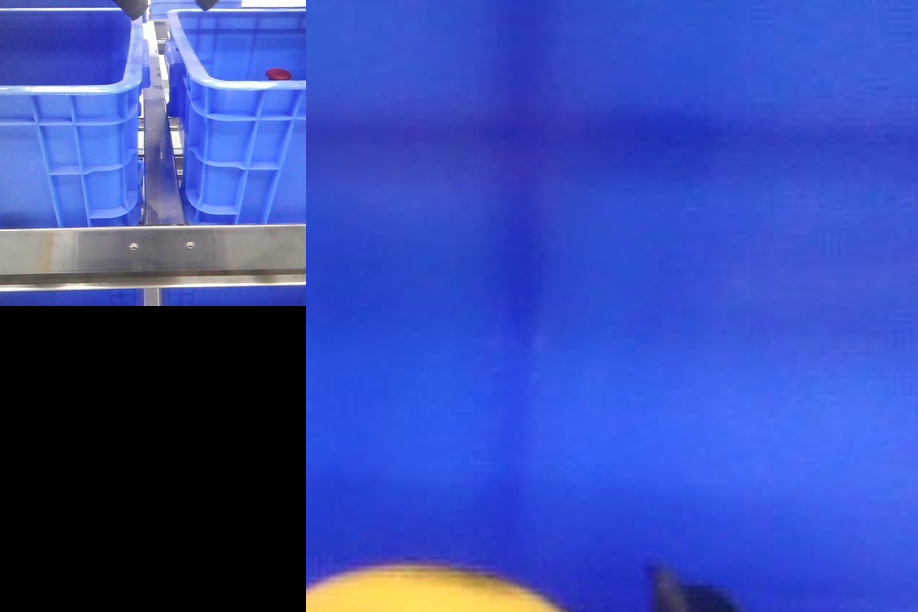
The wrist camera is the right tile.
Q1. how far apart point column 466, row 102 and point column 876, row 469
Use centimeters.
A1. 7.0 centimeters

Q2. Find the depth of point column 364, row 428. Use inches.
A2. 5.1 inches

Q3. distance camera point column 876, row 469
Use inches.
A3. 5.5 inches

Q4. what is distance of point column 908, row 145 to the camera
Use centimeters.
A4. 9.1 centimeters

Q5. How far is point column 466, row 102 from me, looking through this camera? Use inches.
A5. 3.4 inches

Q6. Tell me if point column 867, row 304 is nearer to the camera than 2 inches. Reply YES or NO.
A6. NO

